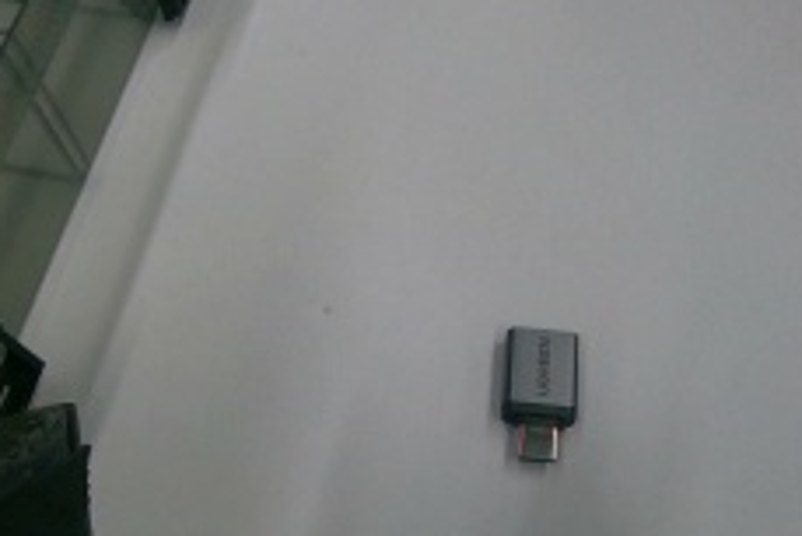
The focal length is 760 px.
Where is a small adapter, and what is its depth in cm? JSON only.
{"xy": [537, 401], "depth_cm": 14.9}
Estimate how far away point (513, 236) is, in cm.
17.0
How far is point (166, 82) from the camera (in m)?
0.184
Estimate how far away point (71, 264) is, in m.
0.167
